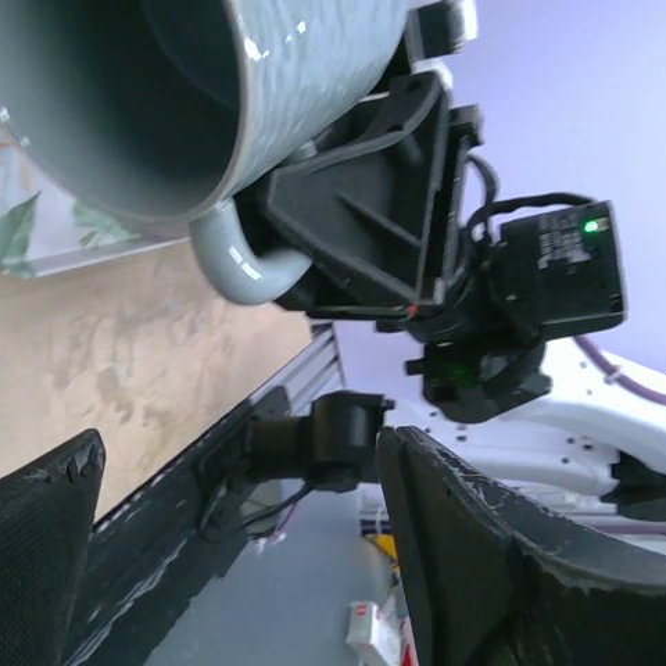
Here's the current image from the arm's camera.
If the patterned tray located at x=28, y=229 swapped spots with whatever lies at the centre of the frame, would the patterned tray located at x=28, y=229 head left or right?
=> right
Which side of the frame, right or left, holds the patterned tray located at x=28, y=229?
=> left
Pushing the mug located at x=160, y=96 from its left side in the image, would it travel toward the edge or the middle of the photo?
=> the middle
